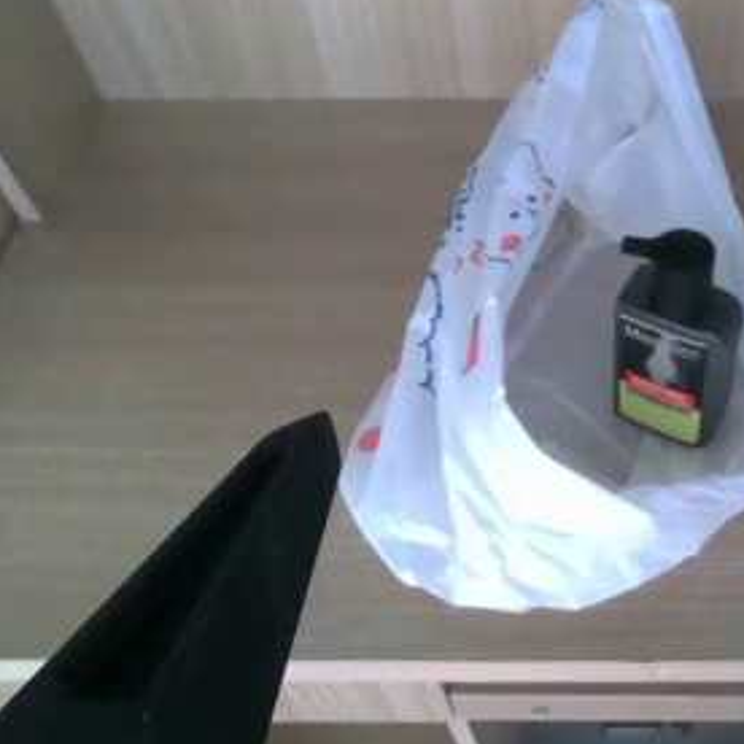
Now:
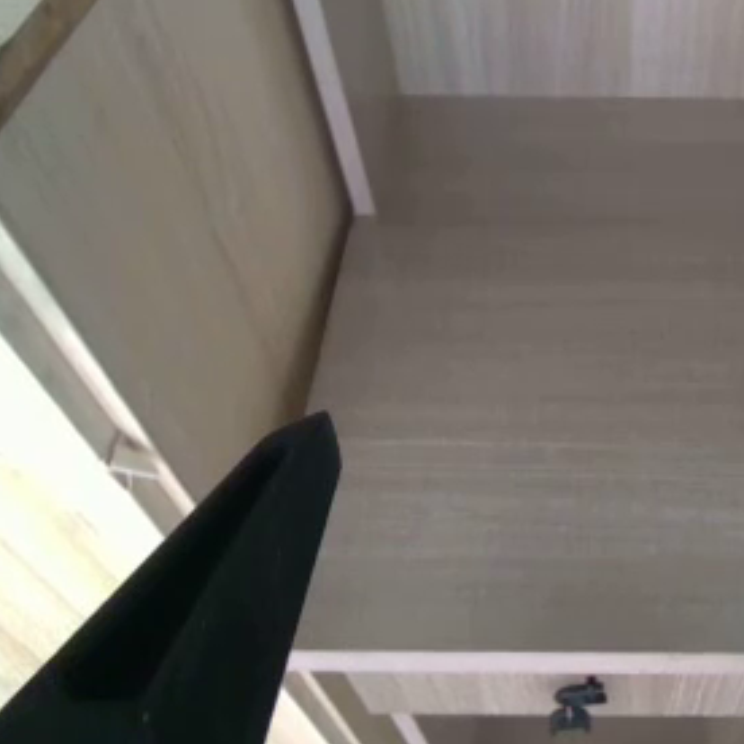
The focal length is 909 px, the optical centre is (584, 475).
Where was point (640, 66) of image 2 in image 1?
[333, 67]
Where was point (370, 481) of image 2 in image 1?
out of view
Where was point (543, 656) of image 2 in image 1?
hidden
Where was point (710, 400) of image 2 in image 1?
[323, 403]
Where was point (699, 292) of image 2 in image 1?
[345, 295]
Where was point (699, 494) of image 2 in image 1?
hidden
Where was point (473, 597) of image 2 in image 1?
[24, 603]
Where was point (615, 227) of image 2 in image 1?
[280, 231]
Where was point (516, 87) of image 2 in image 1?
[215, 91]
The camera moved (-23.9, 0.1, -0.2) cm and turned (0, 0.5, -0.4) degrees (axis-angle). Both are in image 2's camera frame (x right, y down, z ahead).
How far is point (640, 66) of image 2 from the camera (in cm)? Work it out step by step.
Match in image 1: (333, 67)
Lens distortion: small
Without the rotation = (333, 67) rotated by (0, -0.5, 0.4) degrees = (327, 64)
Disparity in x = 327 − 640 = -313 px
Pixels from centre = 327 − 584 = -257 px
Depth = (focal length × move right − pixels from centre × move ahead) ÷ disparity = (909 × (-23.9) − (-257) × (-0.2)) ÷ (-313) = (-21725.1 − 51.4) ÷ (-313) = -21776.5 ÷ (-313) = 69.6 cm
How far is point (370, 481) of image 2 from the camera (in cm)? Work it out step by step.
Match in image 1: out of view, so can't triangulate
Depth by eye ≈ 51.6 cm
